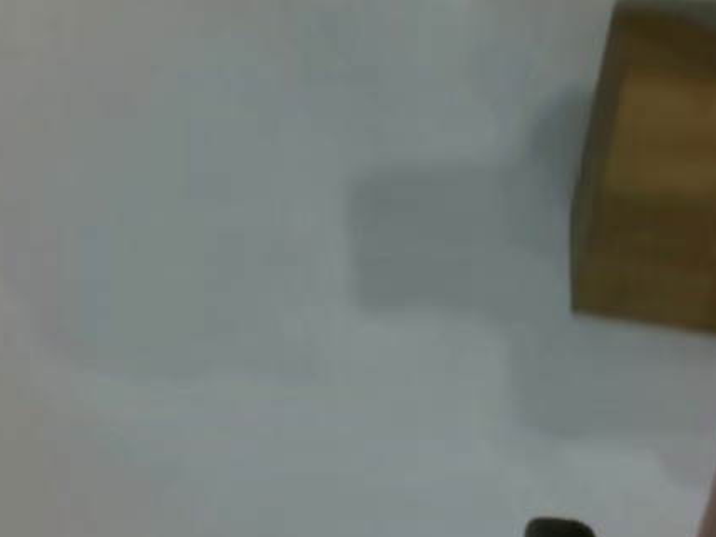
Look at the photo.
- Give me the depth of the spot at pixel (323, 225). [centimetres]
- 16.6 centimetres
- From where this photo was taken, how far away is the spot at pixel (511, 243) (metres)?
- 0.162 metres
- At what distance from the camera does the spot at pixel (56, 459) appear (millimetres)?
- 197 millimetres
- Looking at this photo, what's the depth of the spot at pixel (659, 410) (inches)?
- 6.7 inches
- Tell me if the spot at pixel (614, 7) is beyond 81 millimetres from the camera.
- yes
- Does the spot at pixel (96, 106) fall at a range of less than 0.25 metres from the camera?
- yes
